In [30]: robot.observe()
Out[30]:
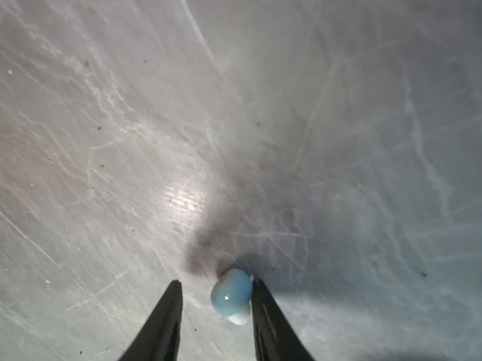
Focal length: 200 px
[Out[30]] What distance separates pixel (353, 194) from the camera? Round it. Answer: around 8 centimeters
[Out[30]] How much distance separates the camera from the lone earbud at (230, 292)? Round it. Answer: around 9 centimeters
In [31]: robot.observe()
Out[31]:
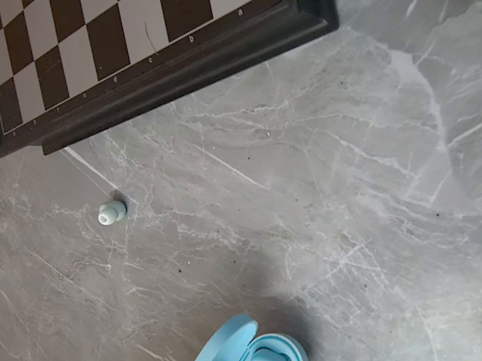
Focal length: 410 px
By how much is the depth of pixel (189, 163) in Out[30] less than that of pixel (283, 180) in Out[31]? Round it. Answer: 16 centimeters
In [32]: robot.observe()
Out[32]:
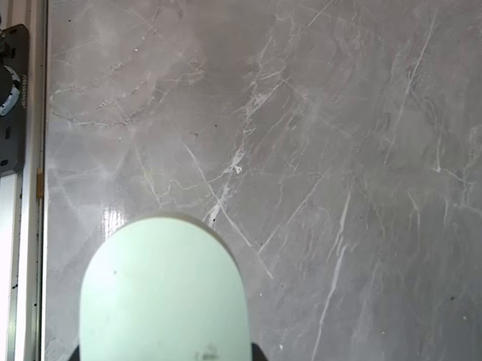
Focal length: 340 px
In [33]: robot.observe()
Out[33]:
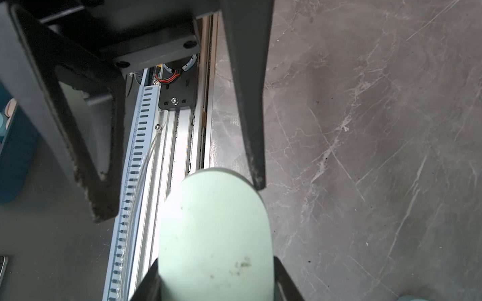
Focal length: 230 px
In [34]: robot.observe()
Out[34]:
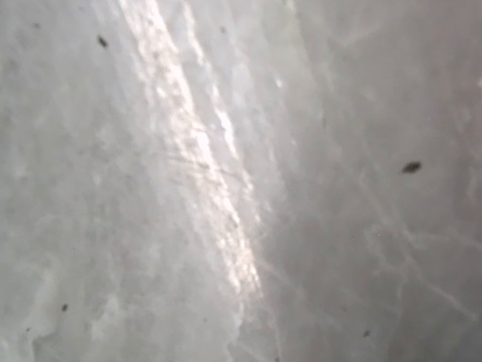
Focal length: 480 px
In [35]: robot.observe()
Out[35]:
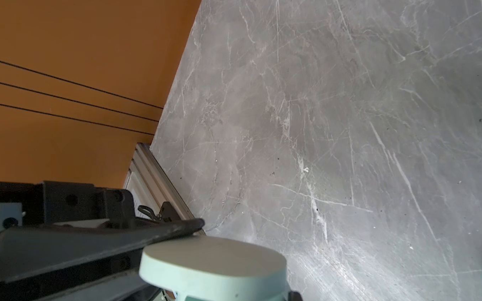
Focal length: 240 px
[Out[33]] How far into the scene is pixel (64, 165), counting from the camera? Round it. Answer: around 8 centimeters
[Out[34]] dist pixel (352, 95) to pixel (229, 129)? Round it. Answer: around 2 centimeters
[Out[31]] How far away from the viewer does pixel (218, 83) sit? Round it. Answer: around 27 centimeters
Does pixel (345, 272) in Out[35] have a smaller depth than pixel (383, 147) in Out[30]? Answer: no
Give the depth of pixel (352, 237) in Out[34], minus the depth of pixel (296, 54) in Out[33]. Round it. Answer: -30 centimeters
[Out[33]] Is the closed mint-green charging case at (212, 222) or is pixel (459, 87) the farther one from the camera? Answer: pixel (459, 87)
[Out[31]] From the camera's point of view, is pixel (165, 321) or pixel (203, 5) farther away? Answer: pixel (165, 321)
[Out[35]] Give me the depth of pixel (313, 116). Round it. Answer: around 30 centimeters
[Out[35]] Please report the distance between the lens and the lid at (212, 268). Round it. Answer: around 8 centimeters
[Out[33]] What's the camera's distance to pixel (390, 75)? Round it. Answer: around 34 centimeters
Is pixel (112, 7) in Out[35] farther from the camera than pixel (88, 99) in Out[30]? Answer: yes
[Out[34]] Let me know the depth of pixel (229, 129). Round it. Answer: around 8 centimeters
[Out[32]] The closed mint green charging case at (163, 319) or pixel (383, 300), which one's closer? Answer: the closed mint green charging case at (163, 319)
